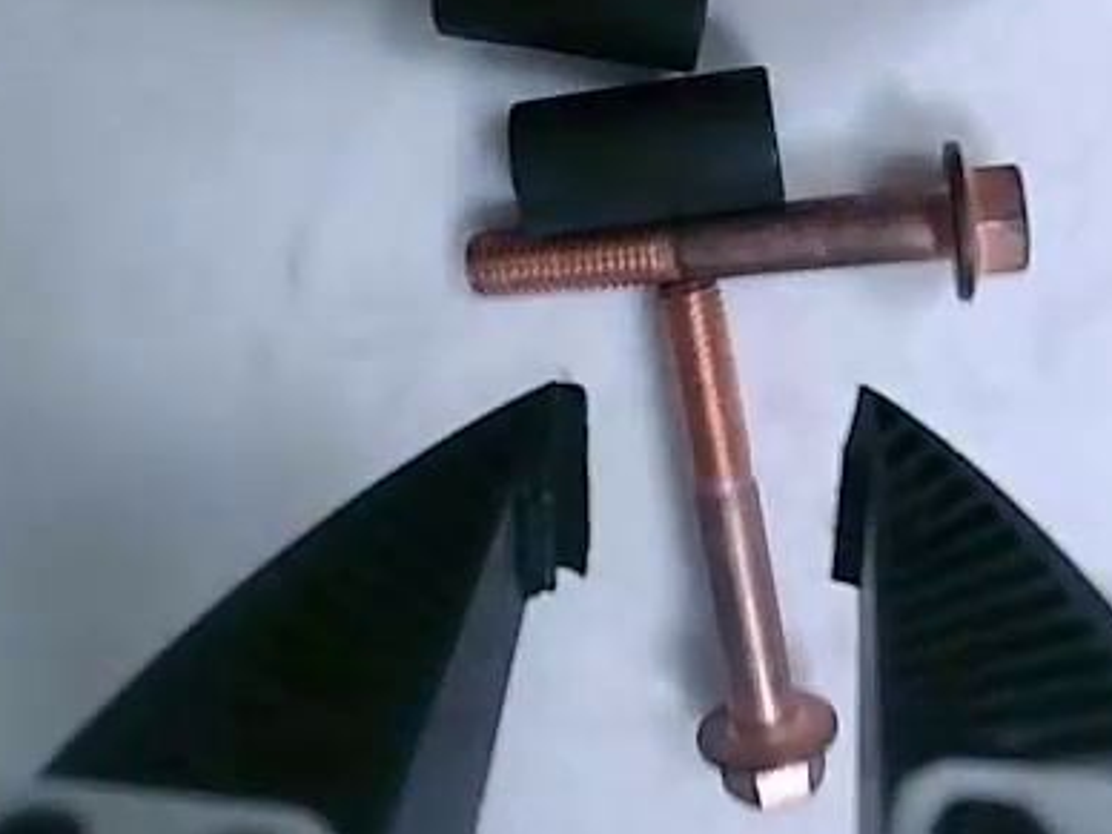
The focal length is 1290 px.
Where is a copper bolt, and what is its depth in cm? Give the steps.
Location: (772, 732)
Endpoints: (735, 371), (773, 805)
Span in pixels = √((773 − 735)² + (805 − 371)²) = 436 px
Physical span ≈ 6.3 cm
Depth = focal length × physical span ÷ span in pixels = 1290 × 6.3 ÷ 436 = 18.6 cm
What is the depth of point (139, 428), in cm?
18.9
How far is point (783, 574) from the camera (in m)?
0.193
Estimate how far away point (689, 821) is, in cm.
20.5
